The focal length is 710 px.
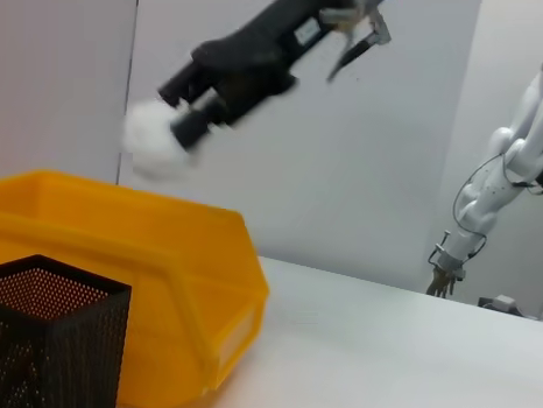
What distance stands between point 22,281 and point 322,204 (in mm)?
494

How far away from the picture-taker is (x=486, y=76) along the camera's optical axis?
246.3 centimetres

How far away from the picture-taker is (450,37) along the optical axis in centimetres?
80.8

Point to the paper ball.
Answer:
(155, 143)

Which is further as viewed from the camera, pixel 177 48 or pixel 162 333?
pixel 177 48

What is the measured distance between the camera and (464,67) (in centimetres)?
81.3

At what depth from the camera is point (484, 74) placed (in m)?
2.464

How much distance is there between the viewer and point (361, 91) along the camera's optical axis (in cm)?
83.6

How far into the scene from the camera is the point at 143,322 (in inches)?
18.18

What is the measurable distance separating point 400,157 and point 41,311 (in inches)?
20.36

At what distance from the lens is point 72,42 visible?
75.2 centimetres

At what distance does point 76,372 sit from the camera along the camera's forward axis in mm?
378

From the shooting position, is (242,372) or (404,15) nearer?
(242,372)

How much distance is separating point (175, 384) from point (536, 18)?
7.454 feet

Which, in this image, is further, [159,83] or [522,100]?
[522,100]

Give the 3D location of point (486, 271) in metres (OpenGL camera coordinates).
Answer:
(0.773, -0.242, -2.560)

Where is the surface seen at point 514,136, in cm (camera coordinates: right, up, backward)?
(70.4, 19.4, -206.9)

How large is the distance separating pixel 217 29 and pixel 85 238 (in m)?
0.465
